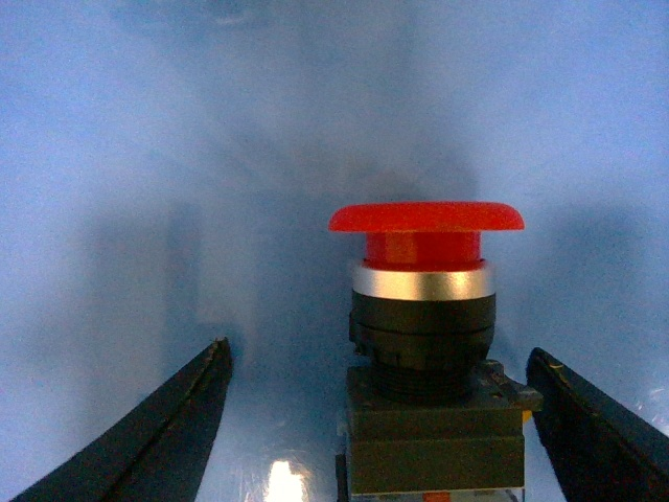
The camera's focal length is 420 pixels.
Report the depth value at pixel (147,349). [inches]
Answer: 4.2 in
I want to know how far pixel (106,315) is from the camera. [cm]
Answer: 10.6 cm
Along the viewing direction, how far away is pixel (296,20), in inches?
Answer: 4.4 in
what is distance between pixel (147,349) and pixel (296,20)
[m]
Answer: 0.096 m
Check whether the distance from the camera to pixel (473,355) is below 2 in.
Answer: no
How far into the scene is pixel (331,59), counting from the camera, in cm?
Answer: 11.0 cm
